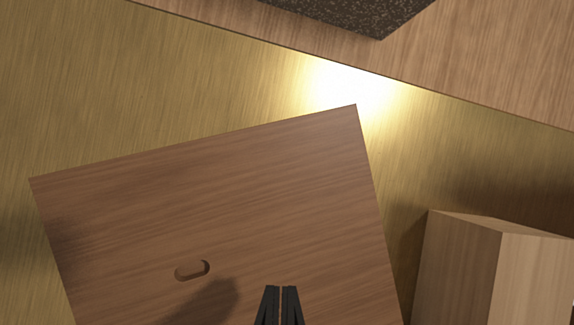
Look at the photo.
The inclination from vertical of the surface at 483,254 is 0 degrees.
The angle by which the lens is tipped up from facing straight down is 11 degrees.
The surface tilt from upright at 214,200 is 90 degrees.
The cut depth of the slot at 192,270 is 0.7 centimetres.
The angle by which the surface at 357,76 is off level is 0 degrees.
